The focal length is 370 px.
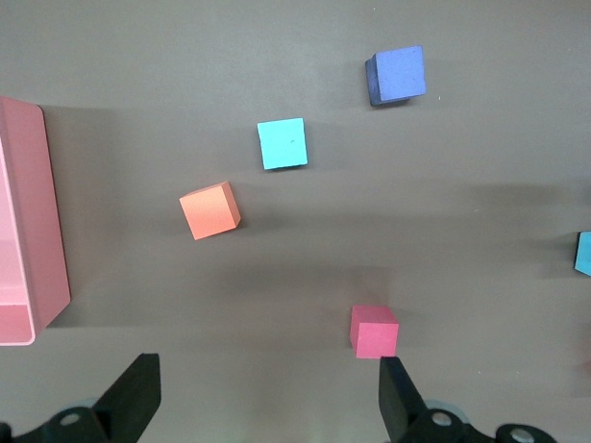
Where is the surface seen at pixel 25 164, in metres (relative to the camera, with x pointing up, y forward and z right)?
(0.073, 0.477, -0.349)

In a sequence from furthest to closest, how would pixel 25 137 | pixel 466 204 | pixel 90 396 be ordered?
pixel 90 396 → pixel 466 204 → pixel 25 137

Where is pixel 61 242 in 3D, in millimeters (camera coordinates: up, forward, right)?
(-32, 559, -355)

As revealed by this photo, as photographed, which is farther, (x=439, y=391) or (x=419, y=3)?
(x=439, y=391)

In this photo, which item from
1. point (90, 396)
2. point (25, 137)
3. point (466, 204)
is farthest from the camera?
point (90, 396)

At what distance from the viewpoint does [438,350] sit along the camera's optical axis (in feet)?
2.037

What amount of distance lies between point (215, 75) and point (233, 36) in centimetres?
5.8

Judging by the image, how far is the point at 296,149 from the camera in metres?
0.484

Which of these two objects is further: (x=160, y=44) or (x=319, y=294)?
(x=319, y=294)

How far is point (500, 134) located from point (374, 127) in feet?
0.613

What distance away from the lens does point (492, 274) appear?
0.592 metres

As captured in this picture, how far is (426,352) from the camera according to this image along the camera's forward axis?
621 millimetres

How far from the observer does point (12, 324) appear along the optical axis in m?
0.531

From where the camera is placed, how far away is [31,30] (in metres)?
0.498

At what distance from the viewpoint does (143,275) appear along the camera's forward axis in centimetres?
57.9

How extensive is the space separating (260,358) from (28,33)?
581mm

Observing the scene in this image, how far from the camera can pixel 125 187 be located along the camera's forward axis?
1.799 ft

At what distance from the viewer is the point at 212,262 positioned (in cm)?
57.7

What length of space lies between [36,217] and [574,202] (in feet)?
2.563

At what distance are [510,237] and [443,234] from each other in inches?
4.25

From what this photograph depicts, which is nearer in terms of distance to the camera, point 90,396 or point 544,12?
point 544,12

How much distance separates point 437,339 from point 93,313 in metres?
0.563

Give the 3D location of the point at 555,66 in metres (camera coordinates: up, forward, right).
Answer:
(0.219, 0.523, 0.368)
